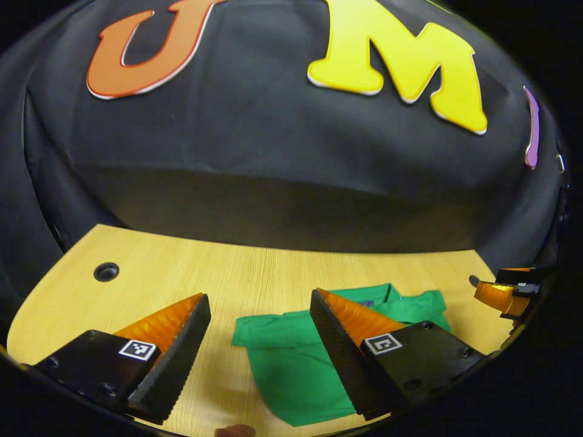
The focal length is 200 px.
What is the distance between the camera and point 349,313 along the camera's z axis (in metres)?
0.11

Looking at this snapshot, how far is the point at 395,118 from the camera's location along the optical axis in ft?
0.72

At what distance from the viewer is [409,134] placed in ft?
0.76

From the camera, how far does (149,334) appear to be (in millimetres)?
64

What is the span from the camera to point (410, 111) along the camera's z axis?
0.685 feet

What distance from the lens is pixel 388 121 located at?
0.22 meters

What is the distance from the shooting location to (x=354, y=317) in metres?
0.10

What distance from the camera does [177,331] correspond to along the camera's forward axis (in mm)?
76
